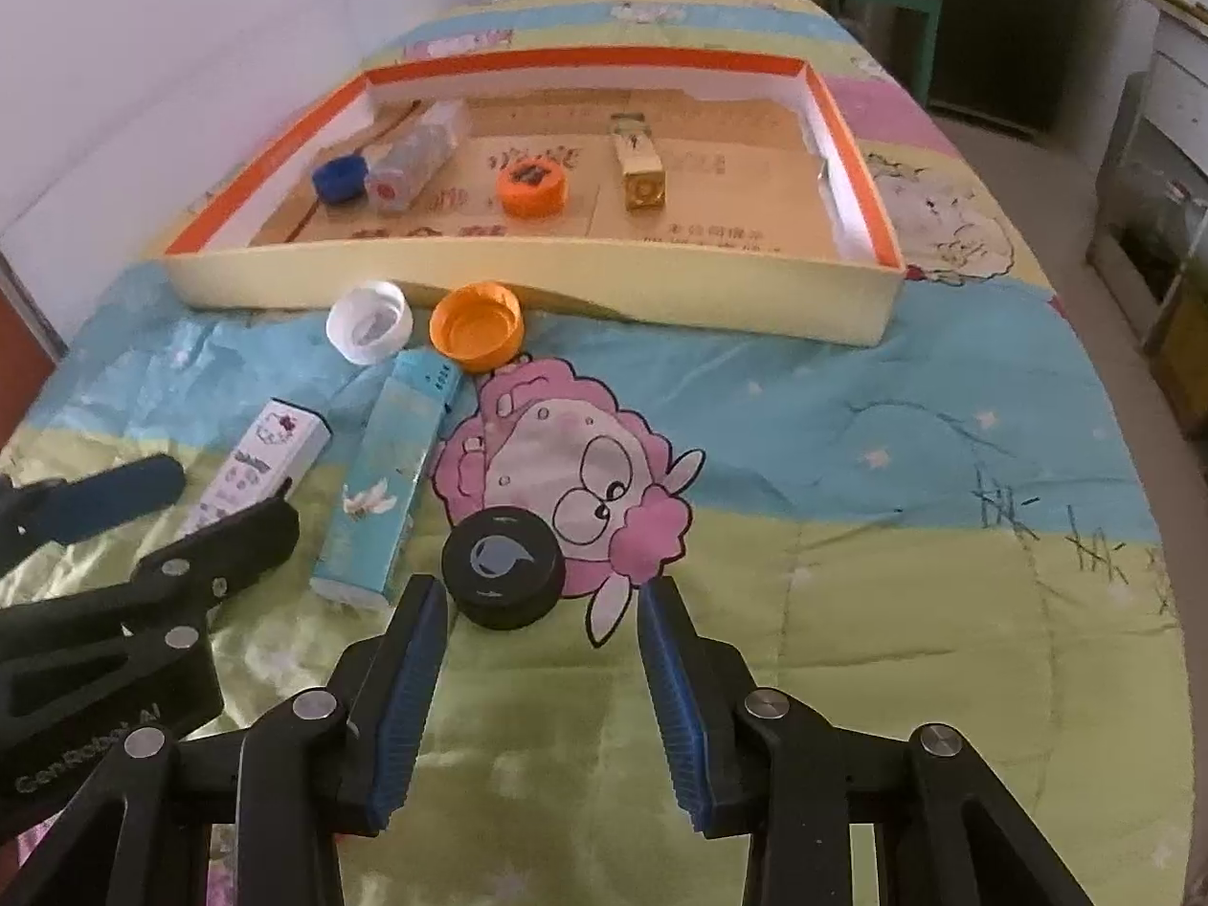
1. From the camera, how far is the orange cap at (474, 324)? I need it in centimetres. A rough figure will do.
20 centimeters.
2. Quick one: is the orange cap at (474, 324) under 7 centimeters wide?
Yep.
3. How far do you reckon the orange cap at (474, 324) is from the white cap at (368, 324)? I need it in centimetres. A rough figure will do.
4 centimeters.
